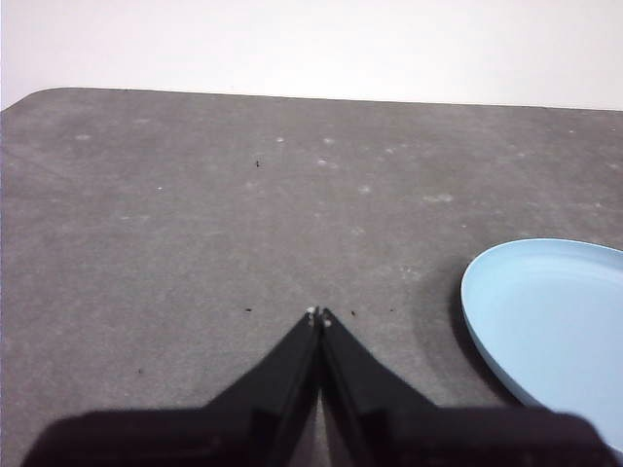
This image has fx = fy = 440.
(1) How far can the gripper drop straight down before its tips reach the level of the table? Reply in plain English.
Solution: I'd estimate 11.6 cm.
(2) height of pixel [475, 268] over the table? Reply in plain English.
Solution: It's 2.4 cm up.
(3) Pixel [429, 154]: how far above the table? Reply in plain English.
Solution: Its height is 0.0 cm.
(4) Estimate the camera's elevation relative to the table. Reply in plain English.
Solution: The camera is at 21.0 cm.
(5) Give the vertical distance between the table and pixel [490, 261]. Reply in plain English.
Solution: Its height is 2.2 cm.
